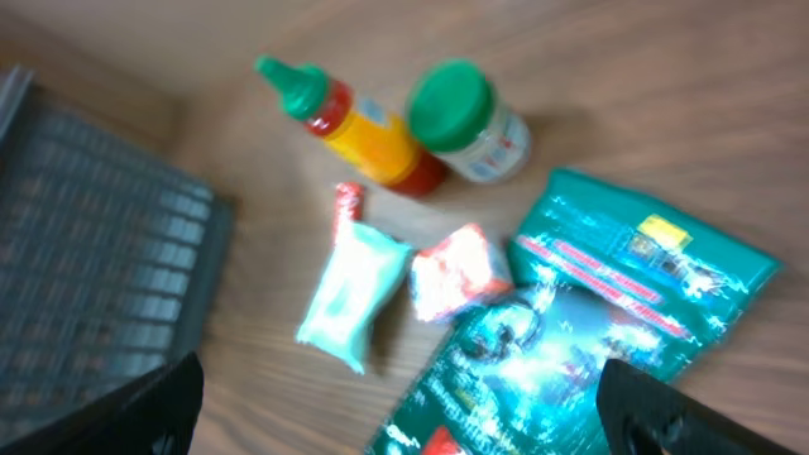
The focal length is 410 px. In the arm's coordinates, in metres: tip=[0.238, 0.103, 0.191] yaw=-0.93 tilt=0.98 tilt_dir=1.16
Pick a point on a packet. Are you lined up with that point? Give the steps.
Packet: pixel (367, 267)
Going straight down, the gripper lands at: (603, 385)
Gap right in the picture ≈ -0.174 m
Gap up in the picture ≈ 0.098 m
Picture right, in the arm's axes = (cos(yaw), sin(yaw)) = (cos(-0.93), sin(-0.93)) = (0.598, -0.802)
Picture up, in the arm's axes = (-sin(yaw), cos(yaw)) = (0.802, 0.598)
Move = gap right · picture right + gap up · picture up = -0.174 · (0.598, -0.802) + 0.098 · (0.802, 0.598) = (-0.025, 0.198) m
New position = tip + move = (0.238, 0.103) + (-0.025, 0.198) = (0.213, 0.301) m
Distance to move = √((-0.025)² + 0.198²) = 0.200 m
Lined up (within 0.02 m)? 0.200 ≥ 0.02, so no
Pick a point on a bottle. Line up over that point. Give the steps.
Bottle: pixel (360, 130)
Going straight down, the gripper lands at: (603, 385)
Gap right in the picture ≈ -0.120 m
Gap up in the picture ≈ 0.177 m
Picture right, in the arm's axes = (cos(yaw), sin(yaw)) = (cos(-0.93), sin(-0.93)) = (0.598, -0.802)
Picture up, in the arm's axes = (-sin(yaw), cos(yaw)) = (0.802, 0.598)
Move = gap right · picture right + gap up · picture up = -0.120 · (0.598, -0.802) + 0.177 · (0.802, 0.598) = (0.070, 0.202) m
New position = tip + move = (0.238, 0.103) + (0.070, 0.202) = (0.308, 0.305) m
Distance to move = √(0.070² + 0.202²) = 0.214 m
Lined up already (within 0.02 m)? 0.214 ≥ 0.02, so no
